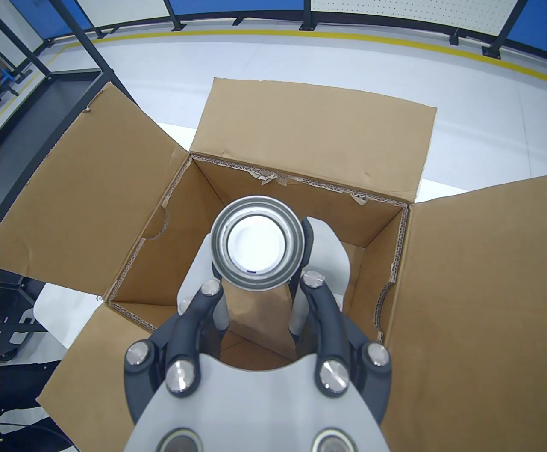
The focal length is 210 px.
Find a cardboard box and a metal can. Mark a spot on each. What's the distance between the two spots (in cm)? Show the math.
Cardboard box: at (114, 215), depth: about 24.4 cm
Metal can: at (257, 236), depth: about 8.9 cm
Gap in the image plane: about 18.1 cm
Depth gap = 24.4 - 8.9 = 15.5 cm
Straight-line distance = sqrt(gap in the image plane^2 + depth gap^2) = sqrt(18.1^2 + 15.5^2) = 23.8 cm
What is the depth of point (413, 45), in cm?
147.6
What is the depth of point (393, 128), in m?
0.237
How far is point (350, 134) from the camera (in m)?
0.248
